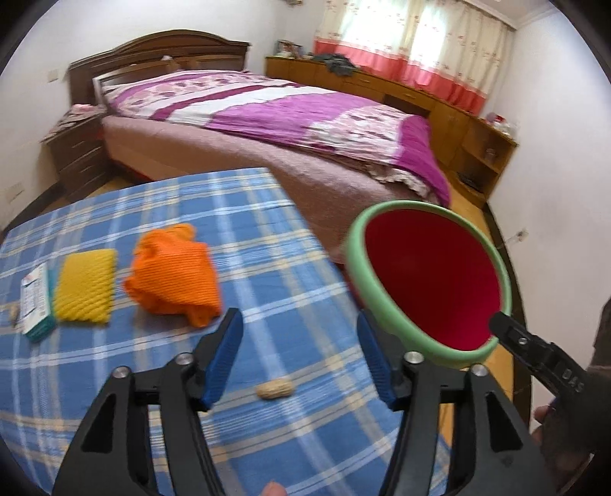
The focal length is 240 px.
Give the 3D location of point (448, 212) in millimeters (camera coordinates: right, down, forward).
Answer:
(228, -63, 314)

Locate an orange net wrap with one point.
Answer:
[173,269]

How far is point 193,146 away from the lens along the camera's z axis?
0.749m

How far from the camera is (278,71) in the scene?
252.4 cm

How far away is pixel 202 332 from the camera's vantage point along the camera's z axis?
0.175 meters

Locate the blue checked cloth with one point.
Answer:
(76,372)

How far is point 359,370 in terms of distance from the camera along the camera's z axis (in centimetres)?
17.5

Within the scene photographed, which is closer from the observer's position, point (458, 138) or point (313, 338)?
point (313, 338)

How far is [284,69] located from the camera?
247.3cm

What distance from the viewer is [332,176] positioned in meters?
0.636

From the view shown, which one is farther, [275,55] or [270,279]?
[275,55]

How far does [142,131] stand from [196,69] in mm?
1420

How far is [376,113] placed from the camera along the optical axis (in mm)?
1192

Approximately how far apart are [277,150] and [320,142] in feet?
0.448

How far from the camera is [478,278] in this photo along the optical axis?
288mm

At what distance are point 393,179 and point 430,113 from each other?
2.410 metres

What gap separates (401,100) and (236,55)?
6.592ft

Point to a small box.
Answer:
(35, 301)

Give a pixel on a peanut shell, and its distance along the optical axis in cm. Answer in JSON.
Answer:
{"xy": [273, 390], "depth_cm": 14.8}

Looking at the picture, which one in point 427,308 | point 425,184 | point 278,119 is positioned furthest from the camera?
point 278,119

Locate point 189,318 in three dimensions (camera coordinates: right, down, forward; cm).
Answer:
(-9.1, 5.3, 16.9)
